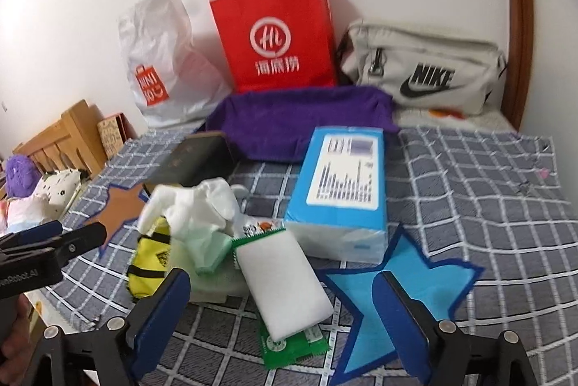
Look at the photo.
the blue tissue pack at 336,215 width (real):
86 mm
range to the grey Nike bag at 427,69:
373 mm
